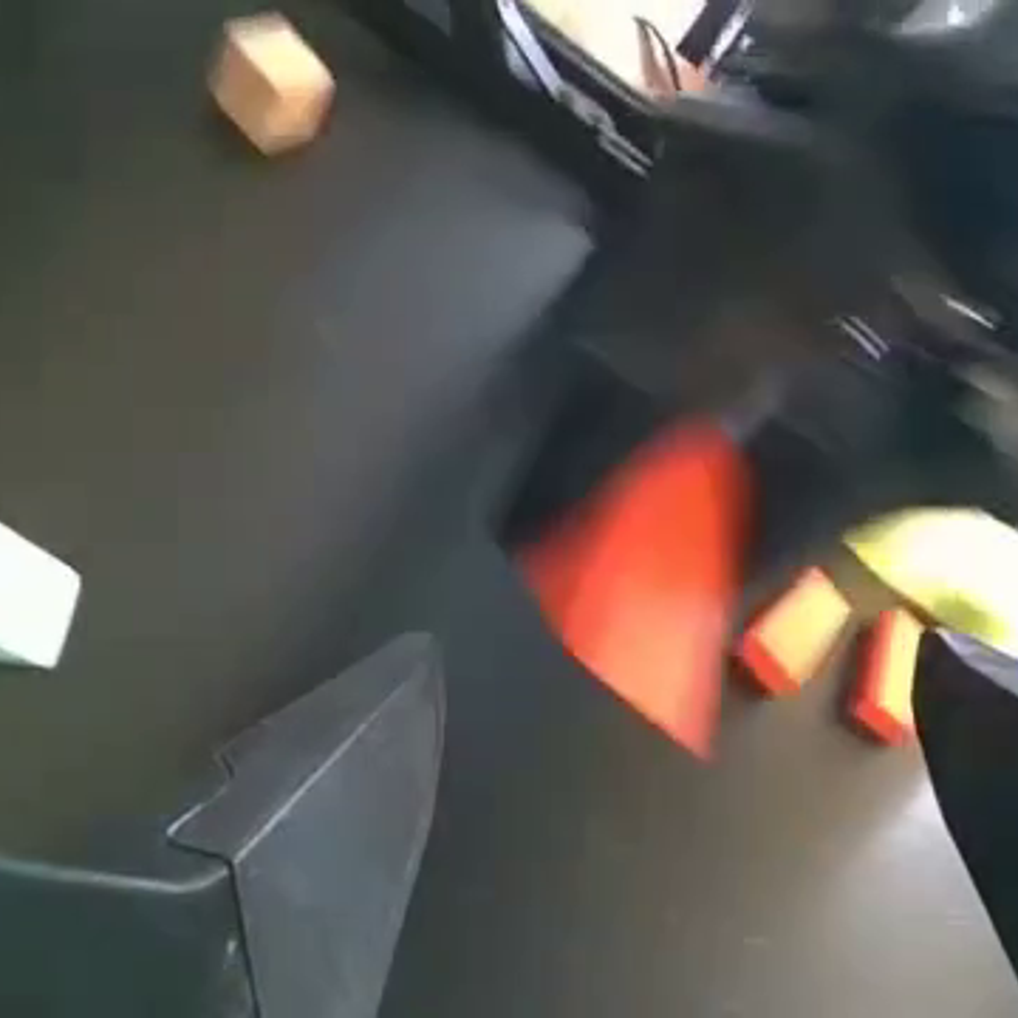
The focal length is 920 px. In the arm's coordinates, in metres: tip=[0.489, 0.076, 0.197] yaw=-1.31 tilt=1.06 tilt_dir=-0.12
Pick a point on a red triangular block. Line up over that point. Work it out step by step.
Red triangular block: pixel (643, 592)
Going straight down, the gripper lands at: (237, 916)
Gap right in the picture: about 0.014 m
Gap up in the picture: about 0.027 m
Picture right, in the arm's axes = (cos(yaw), sin(yaw)) = (cos(-1.31), sin(-1.31)) = (0.258, -0.966)
Picture up, in the arm's axes = (-sin(yaw), cos(yaw)) = (0.966, 0.258)
Move = gap right * picture right + gap up * picture up = 0.014 * (0.258, -0.966) + 0.027 * (0.966, 0.258) = (0.030, -0.007) m
Goal = tip + move = (0.489, 0.076) + (0.030, -0.007) = (0.519, 0.069) m
Length of the move = sqrt(0.030^2 + (-0.007)^2) = 0.031 m
Already lined up (within 0.02 m)? 0.031 >= 0.02, so no
